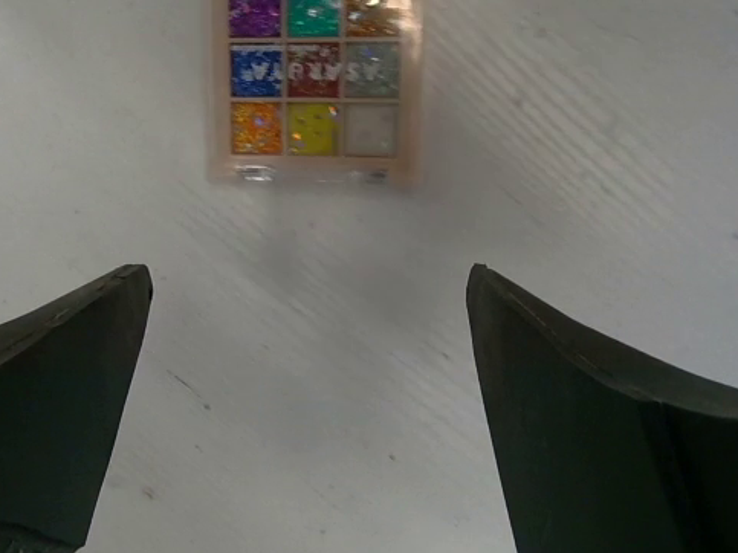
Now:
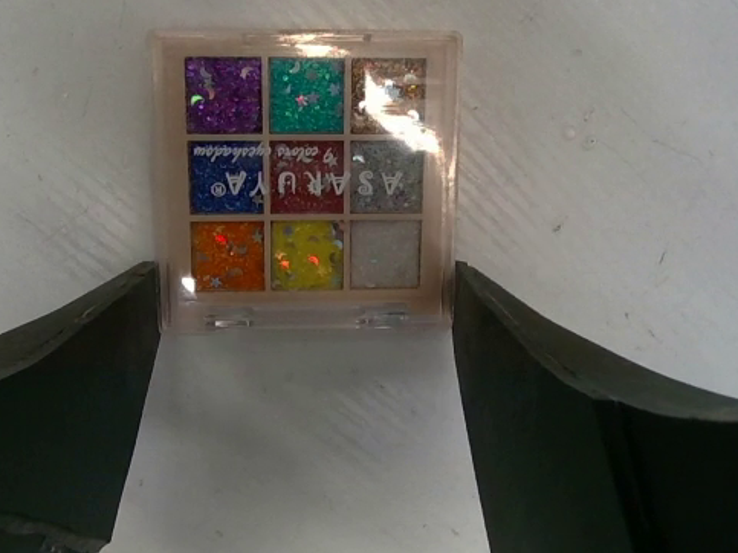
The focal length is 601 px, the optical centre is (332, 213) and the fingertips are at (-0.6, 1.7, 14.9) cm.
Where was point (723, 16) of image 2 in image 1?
out of view
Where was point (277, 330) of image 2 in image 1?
[292, 186]
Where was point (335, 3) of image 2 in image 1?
out of view
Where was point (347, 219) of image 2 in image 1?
[342, 102]
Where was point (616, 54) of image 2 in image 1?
out of view
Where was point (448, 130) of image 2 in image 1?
[417, 33]
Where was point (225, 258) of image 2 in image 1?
[254, 130]
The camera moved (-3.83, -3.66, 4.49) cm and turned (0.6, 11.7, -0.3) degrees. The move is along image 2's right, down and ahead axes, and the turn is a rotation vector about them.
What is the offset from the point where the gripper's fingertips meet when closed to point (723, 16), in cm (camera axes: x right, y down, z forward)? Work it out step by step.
Same point in image 1: out of view, so can't triangulate
Depth by eye ≈ 14.7 cm
Right of the camera ≈ 9.7 cm
Down from the camera ≈ -4.9 cm
From the fingertips = (right, down, depth) − fingertips = (9.7, -4.9, 14.7) − (-0.6, 1.7, 14.9) = (10.3, -6.6, -0.2) cm
Would the fingertips close on that exact spot? no
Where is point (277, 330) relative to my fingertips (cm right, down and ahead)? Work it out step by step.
Same point in image 1: (292, 186)
Lens distortion: small
With the camera's turn undone = (292, 186) rotated by (-0.6, -11.7, 0.3) degrees = (165, 191)
Disparity in y = 191 − 330 = -139 px
Pixels from centre = 191 − 213 = -22 px
Depth = (focal length × move down − pixels from centre × move ahead) / disparity = (601 × (-3.66) − (-22) × 4.49) / (-139) = (-2199.66 − (-98.78)) / (-139) = -2100.88 / (-139) = 15.1 cm
Right of the camera = (x − centre x) × depth / focal length = (277 − 332) × 15.1 / 601 = -1.4 cm
Down from the camera = (y − centre y) × depth / focal length = (330 − 213) × 15.1 / 601 = 2.9 cm
From the fingertips = (right, down, depth) − fingertips = (-1.4, 2.9, 15.1) − (-0.6, 1.7, 14.9) = (-0.8, 1.2, 0.2) cm
Would the fingertips close on that exact spot? yes
